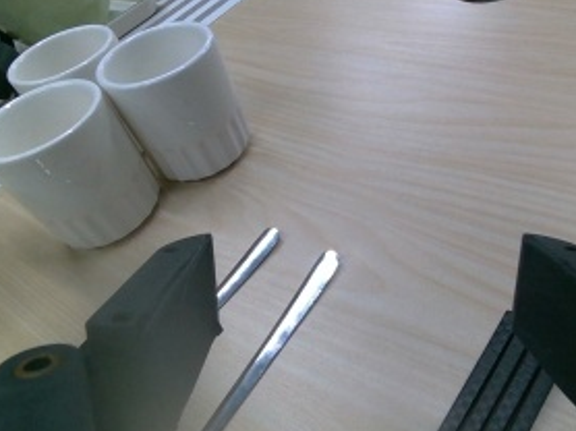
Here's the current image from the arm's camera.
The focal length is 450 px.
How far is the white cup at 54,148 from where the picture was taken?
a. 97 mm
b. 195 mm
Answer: b. 195 mm
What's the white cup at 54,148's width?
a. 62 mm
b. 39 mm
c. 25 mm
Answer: a. 62 mm
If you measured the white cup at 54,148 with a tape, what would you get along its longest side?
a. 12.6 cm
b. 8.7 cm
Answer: b. 8.7 cm
